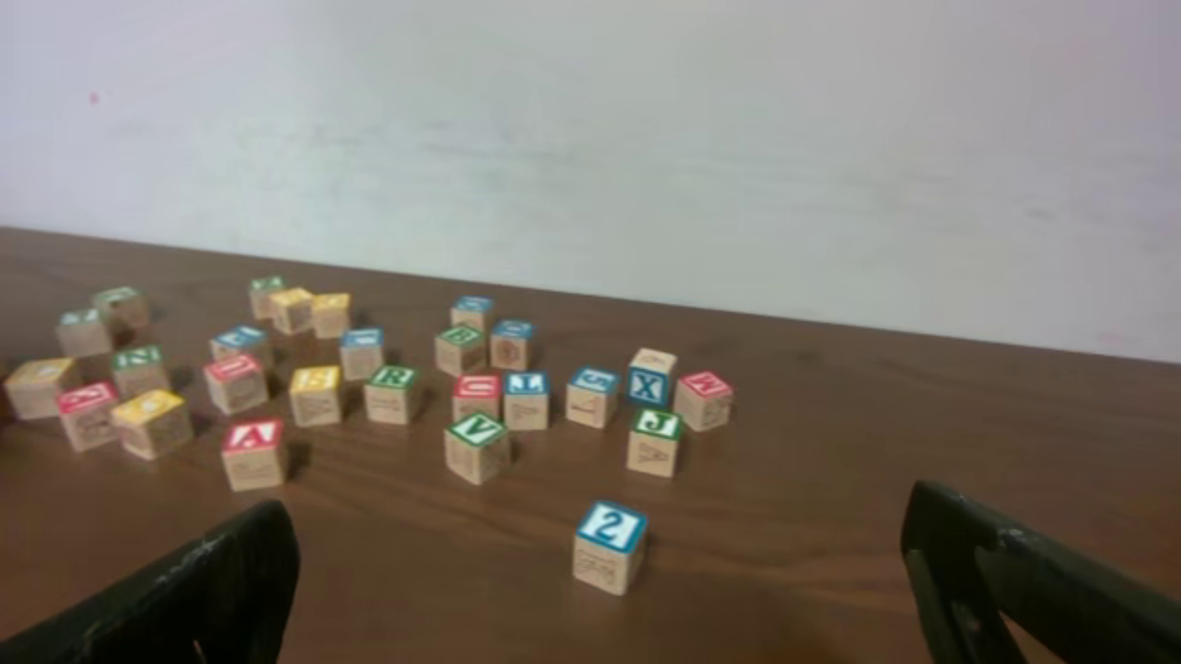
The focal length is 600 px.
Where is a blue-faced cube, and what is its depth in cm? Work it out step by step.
Position in the image: (593, 390)
Edge pixels: (592, 367), (592, 425)
Size in pixels = 425 - 367 = 58 px
Real size ~ 4.2 cm
Depth = focal length * real size / size in pixels = 600 * 4.2 / 58 = 43.4 cm
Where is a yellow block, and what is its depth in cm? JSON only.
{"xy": [154, 403], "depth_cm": 38.6}
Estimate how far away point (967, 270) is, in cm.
56.3
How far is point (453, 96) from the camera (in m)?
0.58
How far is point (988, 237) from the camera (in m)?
0.55
